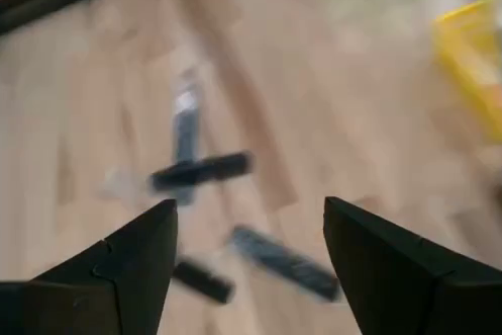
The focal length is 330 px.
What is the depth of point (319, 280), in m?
0.335
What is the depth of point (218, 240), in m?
0.374
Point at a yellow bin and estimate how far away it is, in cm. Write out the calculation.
Location: (466, 37)
Opposite edges: (460, 8), (495, 139)
Size in pixels = √((495 - 460)² + (139 - 8)²) = 136 px
True size ≈ 14.4 cm
Distance from the camera = focal length · true size / size in pixels = 330 · 14.4 / 136 = 34.9 cm
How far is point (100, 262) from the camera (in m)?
0.064
